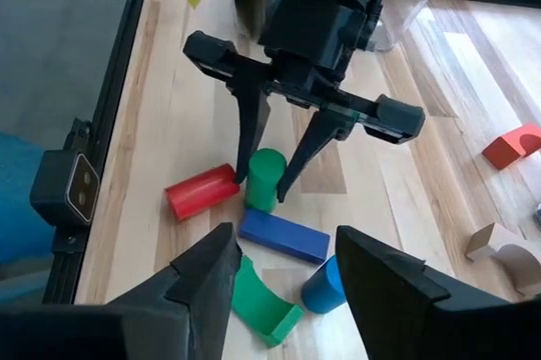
Does the extended centerline of the gripper come within 5 cm of the red cylinder at (208, 188)?

no

Estimate the straight-line distance from the gripper tips to the blue cylinder at (323, 289).

13.2 cm, roughly.

Fingertips to the green cylinder at (266, 163): how far?

The gap is 14.8 cm.

Tell me the distance from the viewpoint to the red cylinder at (208, 188).

It's about 27.3 cm away.

